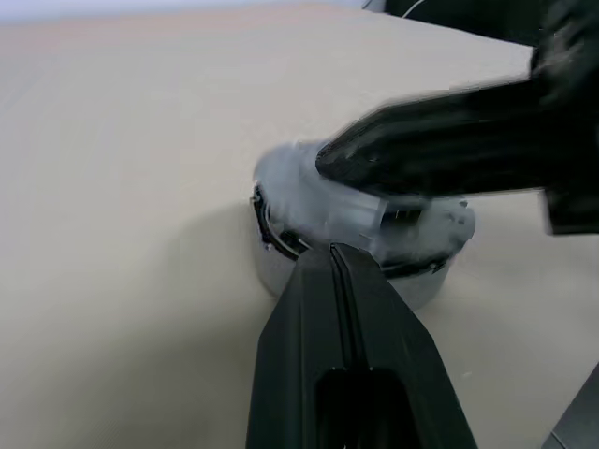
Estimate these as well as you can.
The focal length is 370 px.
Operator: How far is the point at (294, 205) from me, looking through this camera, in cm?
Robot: Looks like 13 centimeters.
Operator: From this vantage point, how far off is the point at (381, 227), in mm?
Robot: I'd estimate 121 millimeters.
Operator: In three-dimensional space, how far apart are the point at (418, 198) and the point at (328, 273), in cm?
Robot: Somewhere around 6 centimeters.
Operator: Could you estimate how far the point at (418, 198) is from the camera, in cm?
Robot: It's roughly 12 centimeters from the lens.
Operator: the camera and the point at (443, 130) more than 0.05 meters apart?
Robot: Yes.
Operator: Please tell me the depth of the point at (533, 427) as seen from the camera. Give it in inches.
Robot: It's about 5 inches away.
